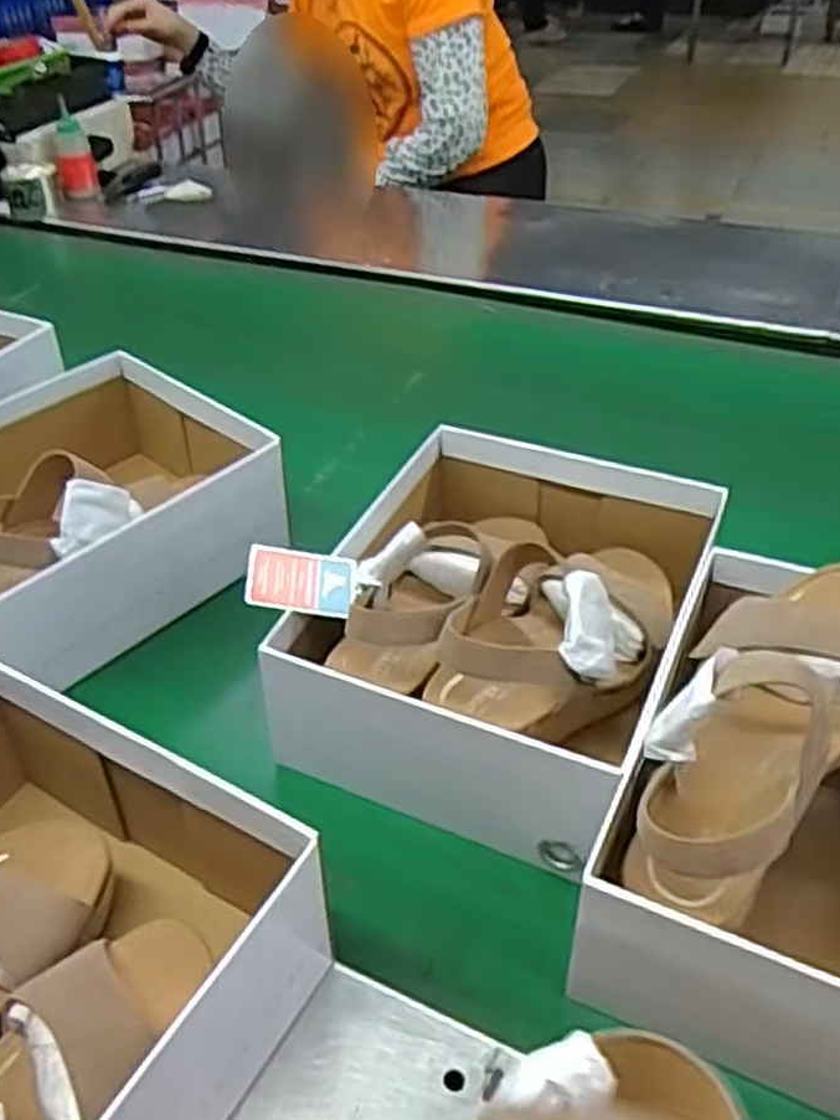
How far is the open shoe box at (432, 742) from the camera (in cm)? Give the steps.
Edges: (546, 446), (402, 815)
Actual size ≈ 25.3 cm
Apparent size = sqrt((546 - 402)^2 + (815 - 446)^2) = 396 px
Focal length ≈ 960 px
Distance from the camera = focal length * actual size / apparent size = 960 * 25.3 / 396 = 61.3 cm
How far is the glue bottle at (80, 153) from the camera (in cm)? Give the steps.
Edges: (59, 94), (78, 199)
Actual size ≈ 15.9 cm
Apparent size = sqrt((78 - 59)^2 + (199 - 94)^2) = 107 px
Distance from the camera = focal length * actual size / apparent size = 960 * 15.9 / 107 = 142.7 cm
